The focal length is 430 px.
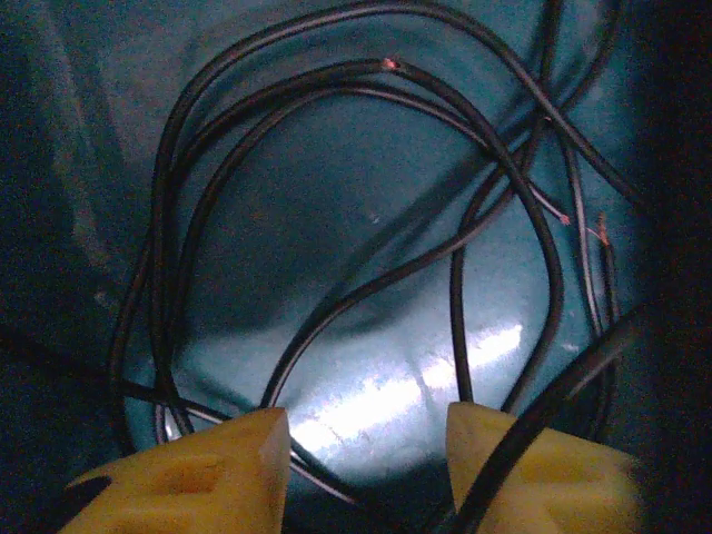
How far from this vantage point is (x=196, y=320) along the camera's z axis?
112 millimetres

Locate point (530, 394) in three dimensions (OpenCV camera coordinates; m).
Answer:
(0.053, 0.039, 0.134)

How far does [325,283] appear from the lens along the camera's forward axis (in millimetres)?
115

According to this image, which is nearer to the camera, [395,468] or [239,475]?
[239,475]

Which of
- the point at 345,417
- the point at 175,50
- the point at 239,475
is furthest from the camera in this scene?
the point at 345,417

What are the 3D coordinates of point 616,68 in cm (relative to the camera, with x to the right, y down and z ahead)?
(6.8, -5.2, 11.3)

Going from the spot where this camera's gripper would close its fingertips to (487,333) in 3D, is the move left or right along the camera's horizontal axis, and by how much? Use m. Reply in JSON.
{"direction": "right", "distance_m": 0.036}

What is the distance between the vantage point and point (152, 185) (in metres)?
0.10

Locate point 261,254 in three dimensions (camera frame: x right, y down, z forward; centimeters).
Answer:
(-2.5, -0.3, 11.1)

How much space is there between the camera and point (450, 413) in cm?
8.9

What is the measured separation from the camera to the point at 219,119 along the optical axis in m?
0.10

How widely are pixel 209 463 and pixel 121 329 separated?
4.6 cm

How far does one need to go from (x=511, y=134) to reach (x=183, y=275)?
9.1 centimetres

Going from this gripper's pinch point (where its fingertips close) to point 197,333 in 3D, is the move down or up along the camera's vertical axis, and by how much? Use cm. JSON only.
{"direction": "up", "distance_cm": 1.7}

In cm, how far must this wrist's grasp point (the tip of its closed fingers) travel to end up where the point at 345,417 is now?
3.4

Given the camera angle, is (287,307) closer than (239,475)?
No

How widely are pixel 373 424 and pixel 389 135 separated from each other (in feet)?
0.27

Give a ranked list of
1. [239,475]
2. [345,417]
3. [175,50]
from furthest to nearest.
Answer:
1. [345,417]
2. [175,50]
3. [239,475]

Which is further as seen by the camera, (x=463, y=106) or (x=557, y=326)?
(x=557, y=326)

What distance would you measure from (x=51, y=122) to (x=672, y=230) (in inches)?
6.37

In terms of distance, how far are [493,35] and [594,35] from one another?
33mm

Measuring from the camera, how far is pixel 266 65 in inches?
3.98

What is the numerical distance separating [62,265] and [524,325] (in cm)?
12.4

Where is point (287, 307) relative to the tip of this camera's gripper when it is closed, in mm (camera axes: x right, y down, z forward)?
(-21, -24, 22)

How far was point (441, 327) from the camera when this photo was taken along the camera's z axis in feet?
0.41

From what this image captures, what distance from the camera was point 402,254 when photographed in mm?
117

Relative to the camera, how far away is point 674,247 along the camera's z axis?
0.403 ft
